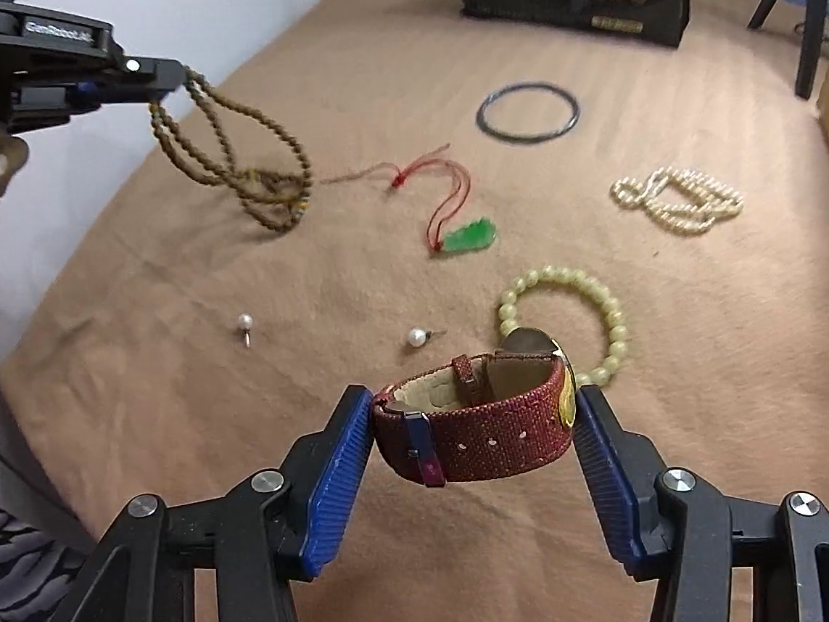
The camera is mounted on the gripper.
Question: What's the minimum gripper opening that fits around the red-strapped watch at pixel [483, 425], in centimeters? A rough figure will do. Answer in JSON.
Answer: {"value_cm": 5}

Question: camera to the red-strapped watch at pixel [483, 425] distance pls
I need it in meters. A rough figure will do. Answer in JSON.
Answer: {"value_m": 0.09}

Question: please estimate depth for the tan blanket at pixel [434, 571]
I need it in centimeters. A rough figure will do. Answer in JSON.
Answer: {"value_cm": 15}

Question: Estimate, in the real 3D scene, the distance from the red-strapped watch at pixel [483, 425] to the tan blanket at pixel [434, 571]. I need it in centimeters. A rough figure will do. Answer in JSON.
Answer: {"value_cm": 10}

